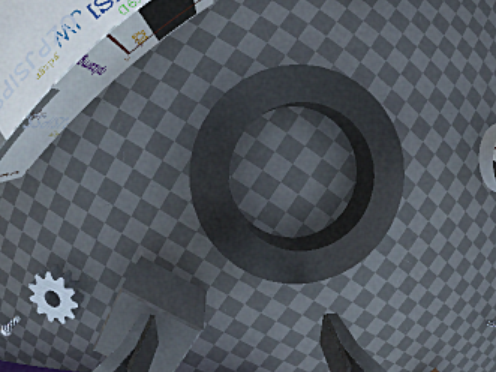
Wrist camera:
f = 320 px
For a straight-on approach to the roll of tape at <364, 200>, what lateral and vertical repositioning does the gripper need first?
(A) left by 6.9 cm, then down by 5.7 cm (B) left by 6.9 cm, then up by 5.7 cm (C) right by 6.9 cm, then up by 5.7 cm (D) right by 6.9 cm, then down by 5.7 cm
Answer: (C) right by 6.9 cm, then up by 5.7 cm
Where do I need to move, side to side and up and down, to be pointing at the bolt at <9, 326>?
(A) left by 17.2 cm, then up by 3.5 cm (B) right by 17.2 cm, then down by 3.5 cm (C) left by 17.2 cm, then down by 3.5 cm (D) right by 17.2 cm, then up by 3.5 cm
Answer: (C) left by 17.2 cm, then down by 3.5 cm
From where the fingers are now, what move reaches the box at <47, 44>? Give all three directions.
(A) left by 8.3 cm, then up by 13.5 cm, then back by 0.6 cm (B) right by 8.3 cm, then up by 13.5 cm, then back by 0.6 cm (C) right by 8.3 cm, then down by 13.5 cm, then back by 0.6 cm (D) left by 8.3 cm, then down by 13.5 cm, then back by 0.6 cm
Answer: (A) left by 8.3 cm, then up by 13.5 cm, then back by 0.6 cm
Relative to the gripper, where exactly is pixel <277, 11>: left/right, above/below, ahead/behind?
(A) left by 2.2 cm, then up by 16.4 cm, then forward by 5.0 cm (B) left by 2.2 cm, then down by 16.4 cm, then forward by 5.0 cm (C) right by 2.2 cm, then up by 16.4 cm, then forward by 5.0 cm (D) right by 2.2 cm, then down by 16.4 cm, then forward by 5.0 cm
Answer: (C) right by 2.2 cm, then up by 16.4 cm, then forward by 5.0 cm
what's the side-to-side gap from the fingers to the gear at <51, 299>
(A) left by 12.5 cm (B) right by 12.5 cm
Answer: (A) left by 12.5 cm
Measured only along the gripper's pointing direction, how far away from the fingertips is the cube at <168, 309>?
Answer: 0.6 cm.
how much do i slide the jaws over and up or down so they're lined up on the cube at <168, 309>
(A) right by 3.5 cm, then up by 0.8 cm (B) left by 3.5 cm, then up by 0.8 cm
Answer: (B) left by 3.5 cm, then up by 0.8 cm
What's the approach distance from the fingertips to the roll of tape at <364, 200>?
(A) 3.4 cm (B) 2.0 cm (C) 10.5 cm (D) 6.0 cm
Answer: (A) 3.4 cm
